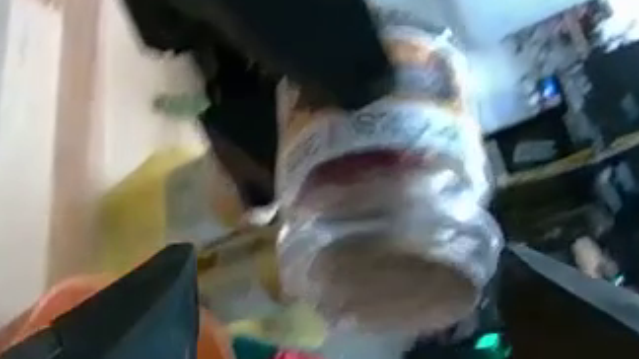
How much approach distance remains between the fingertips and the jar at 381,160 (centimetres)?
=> 2.3 cm
